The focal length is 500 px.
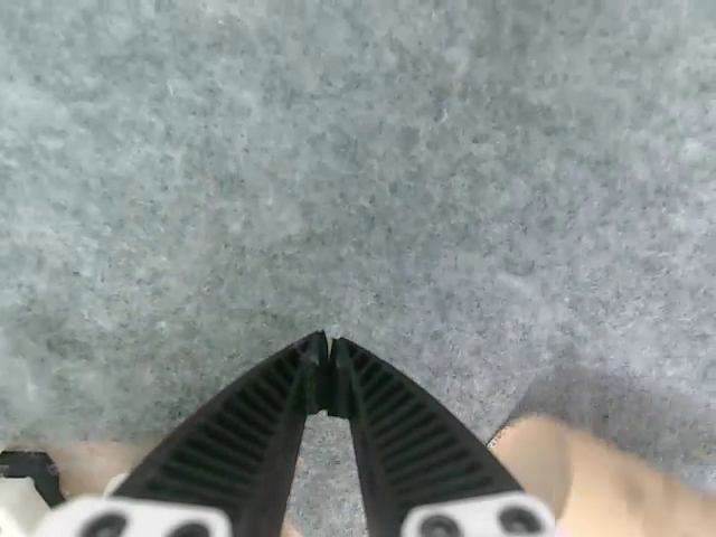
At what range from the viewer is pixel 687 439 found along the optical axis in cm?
20.6

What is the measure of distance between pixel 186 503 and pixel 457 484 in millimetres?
43

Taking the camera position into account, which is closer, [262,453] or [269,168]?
[262,453]

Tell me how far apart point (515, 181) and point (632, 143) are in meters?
0.043

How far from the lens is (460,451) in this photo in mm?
92

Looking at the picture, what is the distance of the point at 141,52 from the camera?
139 mm

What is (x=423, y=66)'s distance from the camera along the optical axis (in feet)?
0.499

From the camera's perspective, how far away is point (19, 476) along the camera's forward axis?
0.159 m

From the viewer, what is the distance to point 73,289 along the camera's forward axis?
0.151 meters

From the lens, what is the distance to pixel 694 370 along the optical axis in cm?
19.8

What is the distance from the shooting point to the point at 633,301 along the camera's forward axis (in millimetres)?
185

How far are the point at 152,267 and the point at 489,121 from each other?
0.113 meters

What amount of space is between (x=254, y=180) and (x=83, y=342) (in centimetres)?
7.2

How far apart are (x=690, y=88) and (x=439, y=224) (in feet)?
0.315

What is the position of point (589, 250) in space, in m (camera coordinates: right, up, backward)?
(0.077, 0.007, -0.177)

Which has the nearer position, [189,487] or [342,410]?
[189,487]

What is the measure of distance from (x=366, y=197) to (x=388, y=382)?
0.066 meters

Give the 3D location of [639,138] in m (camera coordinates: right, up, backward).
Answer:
(0.090, 0.044, -0.170)

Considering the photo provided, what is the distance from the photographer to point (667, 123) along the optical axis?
6.71 inches

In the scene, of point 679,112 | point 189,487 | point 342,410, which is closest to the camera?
point 189,487

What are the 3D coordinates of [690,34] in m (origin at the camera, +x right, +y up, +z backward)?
(0.105, 0.077, -0.164)

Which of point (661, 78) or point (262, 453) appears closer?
point (262, 453)

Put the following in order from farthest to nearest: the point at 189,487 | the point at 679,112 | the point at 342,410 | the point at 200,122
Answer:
1. the point at 679,112
2. the point at 200,122
3. the point at 342,410
4. the point at 189,487
